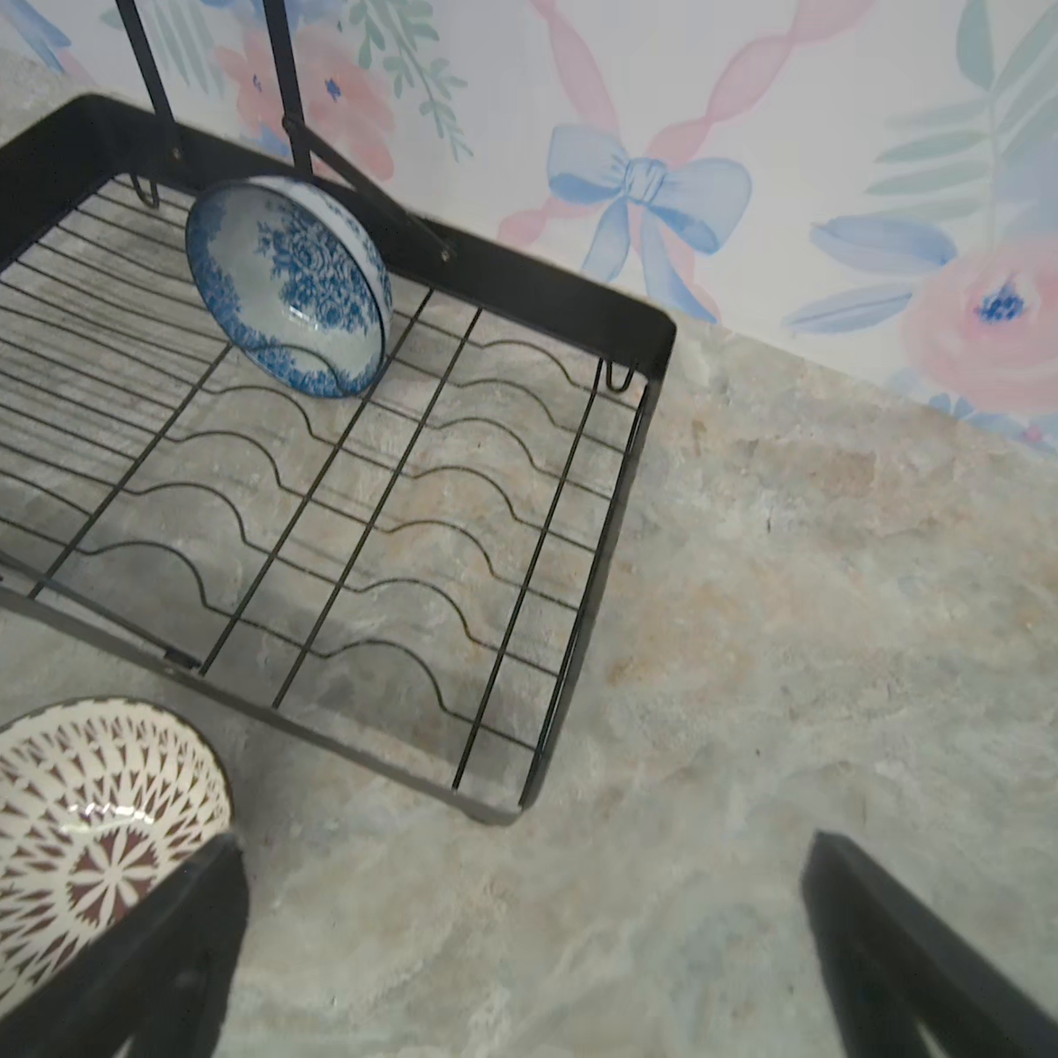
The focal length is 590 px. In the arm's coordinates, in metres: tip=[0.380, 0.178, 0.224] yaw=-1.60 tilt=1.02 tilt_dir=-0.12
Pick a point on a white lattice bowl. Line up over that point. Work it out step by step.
White lattice bowl: at (88, 795)
Going straight down, the gripper lands at: (453, 900)
Gap right in the picture: about -0.158 m
Gap up in the picture: about 0.036 m
Picture right, in the arm's axes = (cos(yaw), sin(yaw)) = (cos(-1.60), sin(-1.60)) = (-0.029, -1.000)
Picture up, in the arm's axes = (-sin(yaw), cos(yaw)) = (1.000, -0.029)
Move = gap right * picture right + gap up * picture up = -0.158 * (-0.029, -1.000) + 0.036 * (1.000, -0.029) = (0.041, 0.157) m
Goal = tip + move = (0.380, 0.178) + (0.041, 0.157) = (0.421, 0.335) m
Distance to move = sqrt(0.041^2 + 0.157^2) = 0.162 m
Lined up to begin with (within 0.02 m)? 0.162 >= 0.02, so no
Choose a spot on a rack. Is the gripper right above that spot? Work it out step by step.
Rack: at (0, 406)
Going straight down, the gripper lands at: (453, 900)
Gap right in the picture: about -0.278 m
Gap up in the picture: about 0.234 m
Picture right, in the arm's axes = (cos(yaw), sin(yaw)) = (cos(-1.60), sin(-1.60)) = (-0.029, -1.000)
Picture up, in the arm's axes = (-sin(yaw), cos(yaw)) = (1.000, -0.029)
Move = gap right * picture right + gap up * picture up = -0.278 * (-0.029, -1.000) + 0.234 * (1.000, -0.029) = (0.242, 0.271) m
Goal = tip + move = (0.380, 0.178) + (0.242, 0.271) = (0.622, 0.449) m
Distance to move = sqrt(0.242^2 + 0.271^2) = 0.363 m
Lined up (within 0.02 m)? 0.363 >= 0.02, so no
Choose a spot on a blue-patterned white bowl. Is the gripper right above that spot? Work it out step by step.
Blue-patterned white bowl: at (287, 270)
Going straight down, the gripper lands at: (453, 900)
Gap right in the picture: about -0.123 m
Gap up in the picture: about 0.310 m
Picture right, in the arm's axes = (cos(yaw), sin(yaw)) = (cos(-1.60), sin(-1.60)) = (-0.029, -1.000)
Picture up, in the arm's axes = (-sin(yaw), cos(yaw)) = (1.000, -0.029)
Move = gap right * picture right + gap up * picture up = -0.123 * (-0.029, -1.000) + 0.310 * (1.000, -0.029) = (0.314, 0.114) m
Goal = tip + move = (0.380, 0.178) + (0.314, 0.114) = (0.694, 0.292) m
Distance to move = sqrt(0.314^2 + 0.114^2) = 0.334 m
Lined up (within 0.02 m)? 0.334 >= 0.02, so no
